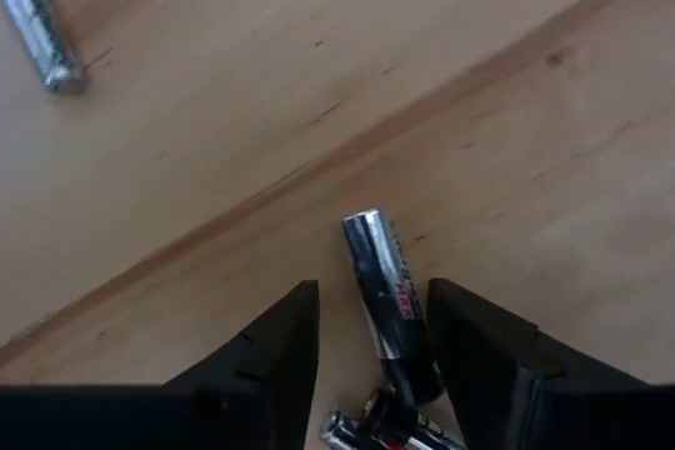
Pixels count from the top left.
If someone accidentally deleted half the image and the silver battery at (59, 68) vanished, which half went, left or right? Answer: left
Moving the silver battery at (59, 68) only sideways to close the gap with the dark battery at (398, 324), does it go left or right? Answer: right
